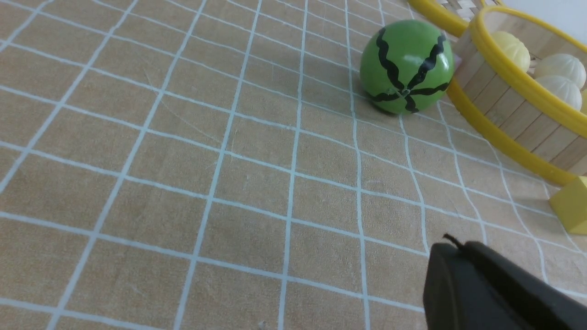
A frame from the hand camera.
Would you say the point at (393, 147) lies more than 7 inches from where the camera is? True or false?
True
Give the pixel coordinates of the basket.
(504, 110)
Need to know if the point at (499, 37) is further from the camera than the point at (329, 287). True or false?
True
